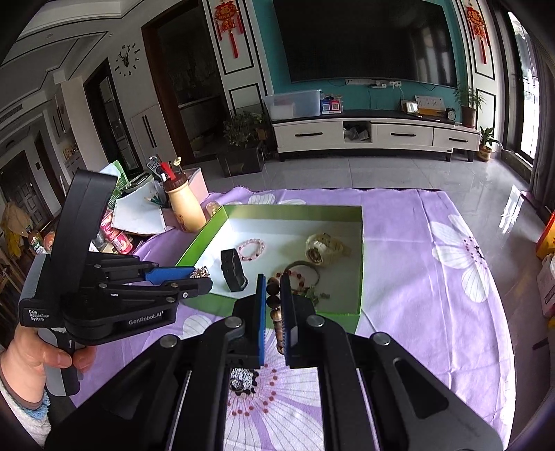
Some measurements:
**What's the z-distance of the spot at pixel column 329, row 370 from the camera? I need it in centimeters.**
4.9 centimeters

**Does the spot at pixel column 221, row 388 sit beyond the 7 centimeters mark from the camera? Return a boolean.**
False

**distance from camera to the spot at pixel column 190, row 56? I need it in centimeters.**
273.1 centimeters

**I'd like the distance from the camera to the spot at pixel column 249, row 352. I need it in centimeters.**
6.5 centimeters

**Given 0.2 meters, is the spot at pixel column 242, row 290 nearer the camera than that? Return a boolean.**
False

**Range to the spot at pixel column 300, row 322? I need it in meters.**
0.078 meters

